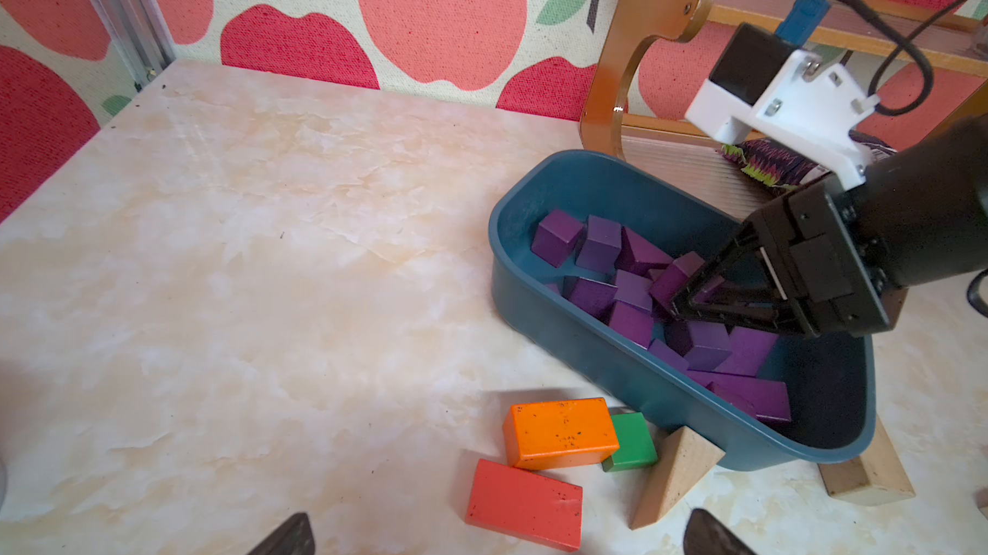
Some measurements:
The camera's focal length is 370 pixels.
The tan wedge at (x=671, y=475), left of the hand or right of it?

right

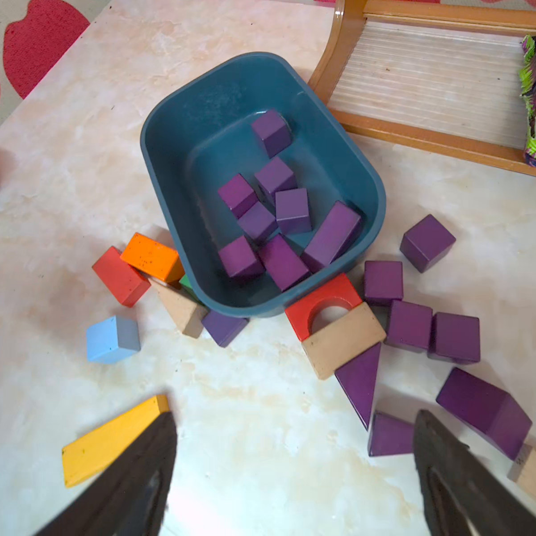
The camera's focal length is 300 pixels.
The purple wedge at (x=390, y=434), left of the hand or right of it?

right

